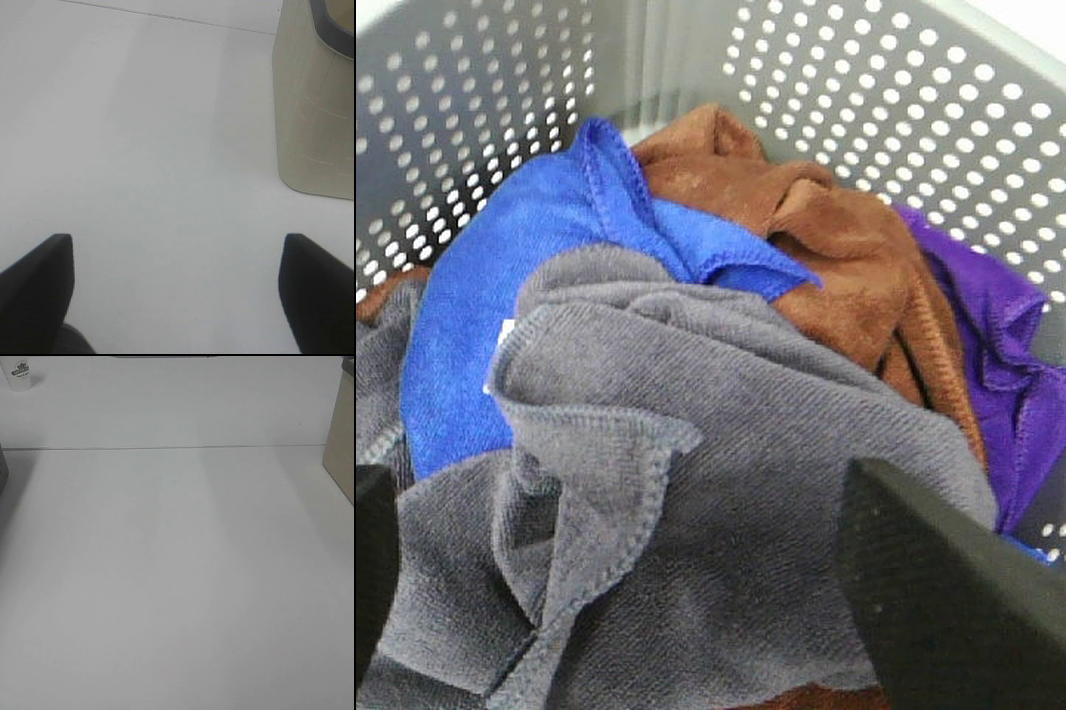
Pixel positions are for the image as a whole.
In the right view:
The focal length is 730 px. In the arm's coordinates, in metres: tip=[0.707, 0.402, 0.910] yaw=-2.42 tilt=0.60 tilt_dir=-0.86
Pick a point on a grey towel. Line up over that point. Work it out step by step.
Grey towel: pixel (738, 487)
Going straight down, the gripper lands at: (609, 511)
Gap right in the image ≈ 0.034 m
Gap up in the image ≈ 0.006 m
Image right, in the arm's axes = (cos(yaw), sin(yaw)) = (cos(-2.42), sin(-2.42)) = (-0.751, -0.661)
Image up, in the arm's axes = (-sin(yaw), cos(yaw)) = (0.661, -0.751)
Move = gap right × image right + gap up × image up = 0.034 × (-0.751, -0.661) + 0.006 × (0.661, -0.751) = (-0.022, -0.027) m
New position = tip + move = (0.707, 0.402) + (-0.022, -0.027) = (0.685, 0.375) m
Length of the move = √((-0.022)² + (-0.027)²) = 0.035 m
Lined up to begin with (within 0.02 m)? 0.035 ≥ 0.02, so no
